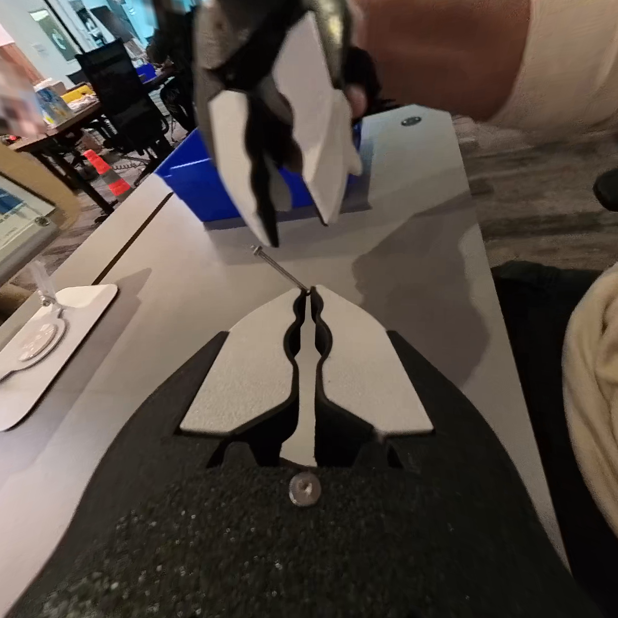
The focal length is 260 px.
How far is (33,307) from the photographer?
0.471 m

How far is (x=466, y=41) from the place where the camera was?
0.207m

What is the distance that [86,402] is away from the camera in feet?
0.978

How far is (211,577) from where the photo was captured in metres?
0.039

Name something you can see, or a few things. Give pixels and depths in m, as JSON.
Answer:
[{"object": "blue bin", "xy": [194, 187], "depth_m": 0.404}, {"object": "grey table", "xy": [187, 294], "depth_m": 0.364}, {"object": "round metal disc", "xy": [40, 337], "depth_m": 0.382}]

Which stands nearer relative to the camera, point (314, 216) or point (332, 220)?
point (332, 220)

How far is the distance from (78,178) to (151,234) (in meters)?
2.686

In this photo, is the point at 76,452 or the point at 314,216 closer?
the point at 76,452

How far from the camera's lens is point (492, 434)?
2.46 inches

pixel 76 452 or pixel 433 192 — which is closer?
pixel 76 452

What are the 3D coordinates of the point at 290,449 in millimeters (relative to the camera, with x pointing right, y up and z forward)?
(-14, -112, 206)

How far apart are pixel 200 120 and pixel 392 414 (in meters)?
0.186

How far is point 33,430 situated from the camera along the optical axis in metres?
0.296

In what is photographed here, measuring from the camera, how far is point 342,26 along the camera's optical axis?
111 millimetres

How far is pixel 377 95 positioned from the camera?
15.2 centimetres

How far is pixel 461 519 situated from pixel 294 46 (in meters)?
0.179

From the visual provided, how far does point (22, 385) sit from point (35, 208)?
22.9 centimetres

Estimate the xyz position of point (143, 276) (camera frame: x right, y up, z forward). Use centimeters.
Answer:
(-27.0, 5.2, 42.4)
